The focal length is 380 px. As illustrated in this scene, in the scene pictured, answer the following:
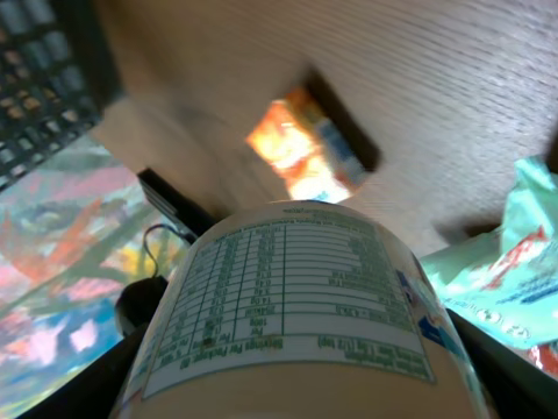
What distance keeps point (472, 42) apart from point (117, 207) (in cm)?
110.3

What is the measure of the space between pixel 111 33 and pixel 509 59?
383 millimetres

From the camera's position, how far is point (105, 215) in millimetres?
1088

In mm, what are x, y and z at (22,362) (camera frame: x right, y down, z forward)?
(-787, 470, 1166)

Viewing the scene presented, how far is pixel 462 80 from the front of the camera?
163 mm

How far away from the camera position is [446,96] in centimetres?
17.3

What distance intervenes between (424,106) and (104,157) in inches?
37.55

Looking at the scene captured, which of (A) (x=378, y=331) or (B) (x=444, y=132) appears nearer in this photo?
(A) (x=378, y=331)

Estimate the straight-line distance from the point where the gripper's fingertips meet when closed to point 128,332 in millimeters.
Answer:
395

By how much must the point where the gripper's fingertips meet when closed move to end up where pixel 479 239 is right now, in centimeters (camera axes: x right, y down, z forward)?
(9.7, -2.0, 8.9)

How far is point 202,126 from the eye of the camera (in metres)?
0.37

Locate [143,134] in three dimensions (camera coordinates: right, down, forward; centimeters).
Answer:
(-18.2, -10.1, 51.0)

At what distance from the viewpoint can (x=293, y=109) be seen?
222 millimetres

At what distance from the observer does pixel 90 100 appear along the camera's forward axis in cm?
43.0

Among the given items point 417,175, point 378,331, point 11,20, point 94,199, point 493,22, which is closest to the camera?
point 378,331

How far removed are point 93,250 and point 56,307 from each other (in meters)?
0.21

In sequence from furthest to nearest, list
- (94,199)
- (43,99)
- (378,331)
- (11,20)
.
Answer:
(94,199) → (43,99) → (11,20) → (378,331)

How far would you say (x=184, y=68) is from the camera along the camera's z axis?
0.33 metres

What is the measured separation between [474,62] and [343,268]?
0.13m

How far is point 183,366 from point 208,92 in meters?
0.29

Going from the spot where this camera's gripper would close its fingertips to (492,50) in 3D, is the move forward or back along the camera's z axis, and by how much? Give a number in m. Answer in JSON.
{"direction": "forward", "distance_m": 0.052}

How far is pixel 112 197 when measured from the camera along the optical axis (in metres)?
1.07

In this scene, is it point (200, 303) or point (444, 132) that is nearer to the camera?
point (200, 303)

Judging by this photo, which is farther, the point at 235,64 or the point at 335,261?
the point at 235,64

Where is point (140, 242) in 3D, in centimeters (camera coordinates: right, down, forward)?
(-46.0, 11.0, 126.0)

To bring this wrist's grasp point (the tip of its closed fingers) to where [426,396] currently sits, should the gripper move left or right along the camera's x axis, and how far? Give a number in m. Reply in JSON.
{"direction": "right", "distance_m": 0.020}

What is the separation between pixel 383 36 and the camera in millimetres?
178
